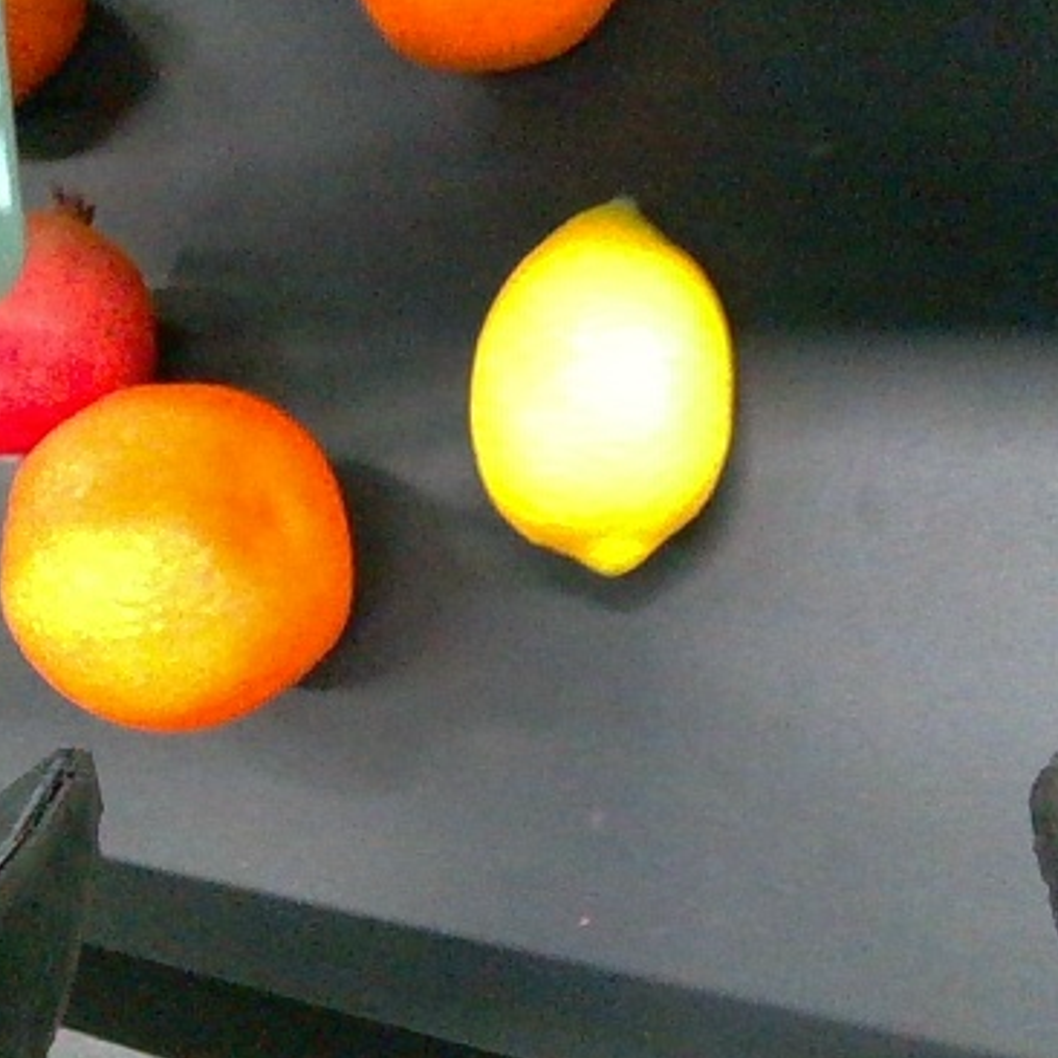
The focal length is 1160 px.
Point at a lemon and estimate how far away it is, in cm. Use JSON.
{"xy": [599, 388], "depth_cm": 27.0}
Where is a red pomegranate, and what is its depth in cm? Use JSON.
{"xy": [27, 345], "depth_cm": 33.0}
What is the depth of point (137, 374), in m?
0.35
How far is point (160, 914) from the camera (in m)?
0.34
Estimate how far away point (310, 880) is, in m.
0.33
